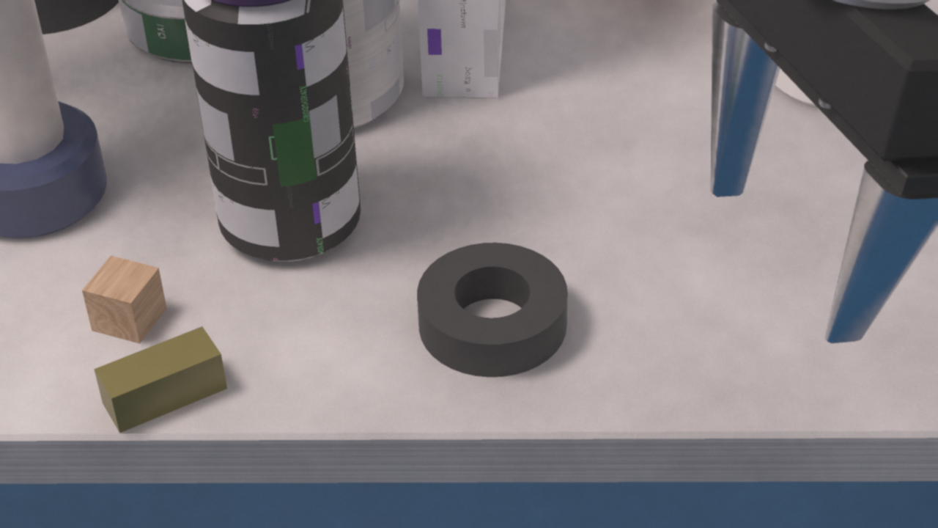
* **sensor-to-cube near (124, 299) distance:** 67 centimeters
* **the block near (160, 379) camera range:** 64 centimeters
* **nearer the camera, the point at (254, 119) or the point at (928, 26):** The point at (928, 26)
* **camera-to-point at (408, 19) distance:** 87 centimeters
